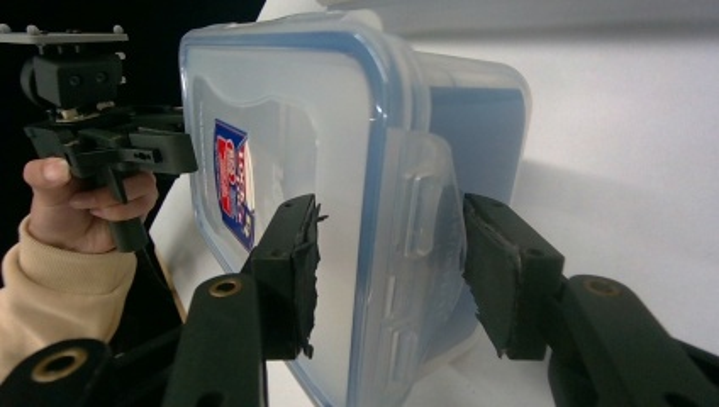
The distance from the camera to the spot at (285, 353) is seven centimetres.
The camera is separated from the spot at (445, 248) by nine centimetres.
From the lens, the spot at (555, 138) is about sixteen centimetres away.
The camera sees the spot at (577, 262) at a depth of fourteen centimetres.
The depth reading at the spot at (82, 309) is thirty-two centimetres.
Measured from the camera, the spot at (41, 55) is twenty-four centimetres away.
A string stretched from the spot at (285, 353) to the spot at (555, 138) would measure fourteen centimetres.
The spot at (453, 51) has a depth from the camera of twenty-two centimetres.
